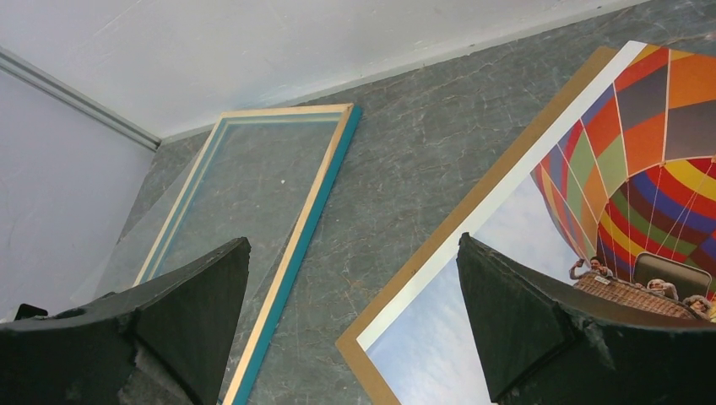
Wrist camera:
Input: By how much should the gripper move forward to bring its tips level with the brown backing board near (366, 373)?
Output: 1.3 centimetres
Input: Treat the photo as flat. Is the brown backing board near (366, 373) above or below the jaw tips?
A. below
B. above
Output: A.
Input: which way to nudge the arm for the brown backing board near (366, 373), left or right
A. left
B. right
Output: B.
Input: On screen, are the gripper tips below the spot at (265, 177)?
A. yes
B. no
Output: A.
